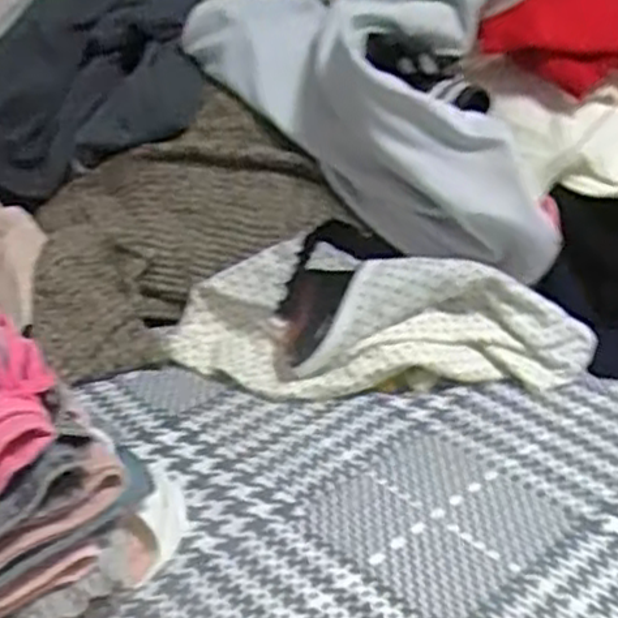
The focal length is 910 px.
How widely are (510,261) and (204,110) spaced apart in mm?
342

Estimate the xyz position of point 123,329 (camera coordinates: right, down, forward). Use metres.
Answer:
(-0.168, 0.019, 0.841)

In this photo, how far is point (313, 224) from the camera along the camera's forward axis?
85.4cm

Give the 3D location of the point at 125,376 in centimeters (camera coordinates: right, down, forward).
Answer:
(-16.4, 6.0, 83.1)

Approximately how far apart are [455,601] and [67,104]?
74.8cm

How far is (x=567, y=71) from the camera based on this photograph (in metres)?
0.85

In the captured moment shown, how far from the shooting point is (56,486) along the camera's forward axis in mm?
538

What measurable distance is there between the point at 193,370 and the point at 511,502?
315mm

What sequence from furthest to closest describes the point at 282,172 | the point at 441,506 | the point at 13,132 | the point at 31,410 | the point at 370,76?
the point at 13,132 > the point at 282,172 > the point at 370,76 > the point at 441,506 > the point at 31,410

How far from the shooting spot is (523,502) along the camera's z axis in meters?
0.67

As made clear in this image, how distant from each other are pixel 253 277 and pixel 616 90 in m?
0.38

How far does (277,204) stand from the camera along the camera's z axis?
2.889 feet

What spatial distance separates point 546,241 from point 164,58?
465 mm

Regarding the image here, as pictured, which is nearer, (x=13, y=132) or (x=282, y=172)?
(x=282, y=172)

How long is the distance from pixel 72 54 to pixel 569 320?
0.66 meters

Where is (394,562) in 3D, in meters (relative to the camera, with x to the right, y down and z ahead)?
(0.059, 0.174, 0.622)

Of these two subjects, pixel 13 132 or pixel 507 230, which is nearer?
pixel 507 230

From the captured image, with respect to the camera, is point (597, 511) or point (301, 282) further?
point (301, 282)

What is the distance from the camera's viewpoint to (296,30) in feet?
3.12

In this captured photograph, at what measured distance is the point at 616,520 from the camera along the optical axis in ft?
2.13

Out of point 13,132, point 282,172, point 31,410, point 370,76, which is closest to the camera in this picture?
point 31,410

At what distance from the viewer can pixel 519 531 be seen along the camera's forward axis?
644 mm

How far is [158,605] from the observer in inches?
24.01
